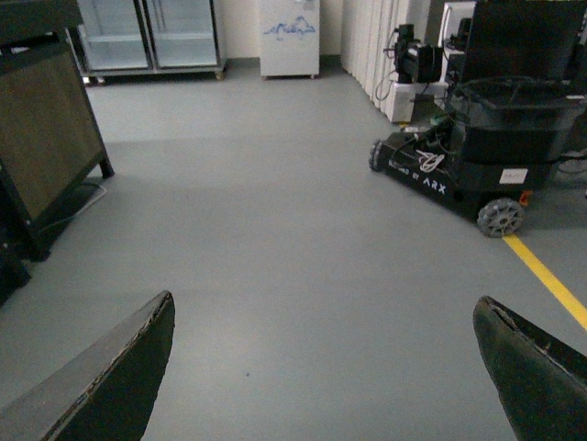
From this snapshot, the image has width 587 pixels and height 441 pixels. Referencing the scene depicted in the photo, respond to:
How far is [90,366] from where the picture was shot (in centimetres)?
7.0

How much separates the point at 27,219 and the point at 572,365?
1.398 metres

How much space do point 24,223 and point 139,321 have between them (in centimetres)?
131.2

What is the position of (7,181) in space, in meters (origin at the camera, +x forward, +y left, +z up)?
(1.080, 0.854, 0.129)

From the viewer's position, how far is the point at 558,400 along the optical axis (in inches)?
2.84

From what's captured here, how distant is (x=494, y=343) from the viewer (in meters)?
0.090

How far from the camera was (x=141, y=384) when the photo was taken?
82 mm

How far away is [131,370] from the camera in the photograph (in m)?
0.077

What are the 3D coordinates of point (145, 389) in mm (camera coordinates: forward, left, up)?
(84, 34, -38)

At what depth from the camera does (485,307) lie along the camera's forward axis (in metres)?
0.095

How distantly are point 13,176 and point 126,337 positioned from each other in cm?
133.5

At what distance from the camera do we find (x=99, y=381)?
0.221ft

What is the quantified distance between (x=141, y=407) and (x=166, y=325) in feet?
0.063

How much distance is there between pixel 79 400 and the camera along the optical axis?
0.063 meters

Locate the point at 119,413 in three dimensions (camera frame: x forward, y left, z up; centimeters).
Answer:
(7.4, 3.6, -3.9)

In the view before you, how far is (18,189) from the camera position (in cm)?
112.7

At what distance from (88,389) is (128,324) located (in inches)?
0.74
